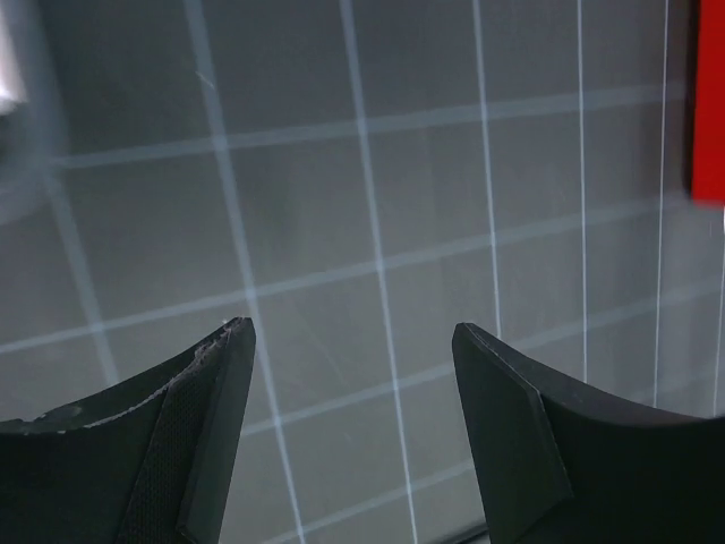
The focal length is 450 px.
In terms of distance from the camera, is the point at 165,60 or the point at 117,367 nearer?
the point at 165,60

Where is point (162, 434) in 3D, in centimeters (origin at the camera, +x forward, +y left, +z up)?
(8.0, 3.6, -2.9)

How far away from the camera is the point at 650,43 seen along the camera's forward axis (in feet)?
1.34

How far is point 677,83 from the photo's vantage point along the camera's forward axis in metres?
0.43

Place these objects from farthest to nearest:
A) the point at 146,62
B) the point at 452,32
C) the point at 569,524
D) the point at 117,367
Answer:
the point at 452,32, the point at 117,367, the point at 146,62, the point at 569,524

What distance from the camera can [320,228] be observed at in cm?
33.3

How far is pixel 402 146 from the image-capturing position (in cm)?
34.3

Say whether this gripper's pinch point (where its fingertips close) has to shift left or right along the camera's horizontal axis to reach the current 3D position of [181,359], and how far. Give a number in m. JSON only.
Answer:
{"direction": "left", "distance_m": 0.040}

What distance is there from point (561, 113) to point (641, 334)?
263 millimetres

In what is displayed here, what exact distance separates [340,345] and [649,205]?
0.35m

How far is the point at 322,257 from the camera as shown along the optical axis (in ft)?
1.11

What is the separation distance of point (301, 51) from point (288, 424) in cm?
27.9

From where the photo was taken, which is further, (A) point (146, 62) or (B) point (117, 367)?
(B) point (117, 367)

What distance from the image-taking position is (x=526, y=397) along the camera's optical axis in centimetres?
8.5

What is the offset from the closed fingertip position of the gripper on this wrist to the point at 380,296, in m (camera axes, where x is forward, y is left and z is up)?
(0.213, -0.017, 0.001)

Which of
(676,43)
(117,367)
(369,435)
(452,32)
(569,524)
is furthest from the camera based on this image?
(676,43)

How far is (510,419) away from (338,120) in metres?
0.27

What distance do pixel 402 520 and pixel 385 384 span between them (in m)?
0.14

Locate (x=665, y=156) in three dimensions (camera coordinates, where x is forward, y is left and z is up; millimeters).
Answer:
(441, -303, 118)

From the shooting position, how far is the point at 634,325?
0.47 meters

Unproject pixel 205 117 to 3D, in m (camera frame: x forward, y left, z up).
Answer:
(0.292, 0.104, 0.104)

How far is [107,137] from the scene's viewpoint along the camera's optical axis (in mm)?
275

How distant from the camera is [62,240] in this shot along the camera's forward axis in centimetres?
27.8

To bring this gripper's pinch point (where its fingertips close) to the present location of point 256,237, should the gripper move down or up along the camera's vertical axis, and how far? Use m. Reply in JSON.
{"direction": "up", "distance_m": 0.045}

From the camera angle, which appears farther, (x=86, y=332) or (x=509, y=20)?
(x=509, y=20)

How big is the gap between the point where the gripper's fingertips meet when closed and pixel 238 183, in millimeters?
196

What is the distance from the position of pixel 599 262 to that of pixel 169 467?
451 mm
